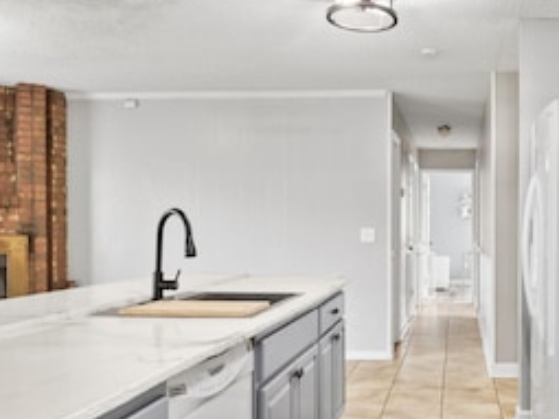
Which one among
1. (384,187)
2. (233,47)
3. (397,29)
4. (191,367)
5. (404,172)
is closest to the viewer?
(191,367)

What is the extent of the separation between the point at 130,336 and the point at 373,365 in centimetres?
377

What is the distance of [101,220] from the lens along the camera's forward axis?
261 inches

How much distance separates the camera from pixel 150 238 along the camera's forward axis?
6498mm

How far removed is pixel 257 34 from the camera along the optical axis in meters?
4.29

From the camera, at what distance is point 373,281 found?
5746 mm

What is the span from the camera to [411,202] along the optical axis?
318 inches

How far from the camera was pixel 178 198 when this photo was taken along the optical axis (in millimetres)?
6424

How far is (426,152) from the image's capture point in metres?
9.98

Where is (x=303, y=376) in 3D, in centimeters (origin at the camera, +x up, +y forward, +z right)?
(-70, 277, 12)

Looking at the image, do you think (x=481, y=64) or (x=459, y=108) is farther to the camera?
(x=459, y=108)

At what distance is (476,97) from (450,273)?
7.48 meters

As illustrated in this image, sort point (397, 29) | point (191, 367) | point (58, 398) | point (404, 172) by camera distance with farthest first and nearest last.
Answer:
1. point (404, 172)
2. point (397, 29)
3. point (191, 367)
4. point (58, 398)

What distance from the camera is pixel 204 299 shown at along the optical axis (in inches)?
115

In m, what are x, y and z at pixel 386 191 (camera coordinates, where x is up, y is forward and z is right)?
(0.16, 5.71, 0.98)

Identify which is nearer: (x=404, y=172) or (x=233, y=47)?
(x=233, y=47)

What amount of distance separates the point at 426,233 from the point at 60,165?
18.8 ft

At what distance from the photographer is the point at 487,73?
4792 mm

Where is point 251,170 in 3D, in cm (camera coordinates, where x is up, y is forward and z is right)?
(37, 619, -21)

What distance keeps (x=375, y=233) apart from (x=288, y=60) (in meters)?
1.78

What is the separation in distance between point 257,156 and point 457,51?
2.42 m

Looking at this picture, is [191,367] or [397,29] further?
[397,29]

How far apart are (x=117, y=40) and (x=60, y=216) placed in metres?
2.38
